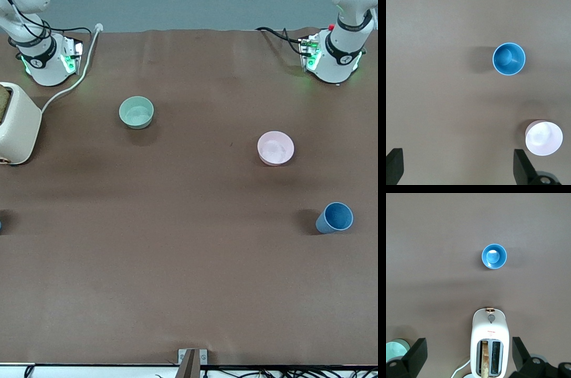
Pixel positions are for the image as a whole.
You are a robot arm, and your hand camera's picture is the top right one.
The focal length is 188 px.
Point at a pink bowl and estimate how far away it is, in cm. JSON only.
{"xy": [544, 138], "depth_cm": 63.1}
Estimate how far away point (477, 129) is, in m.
0.634
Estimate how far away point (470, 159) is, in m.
0.660
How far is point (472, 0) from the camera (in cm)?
54.5
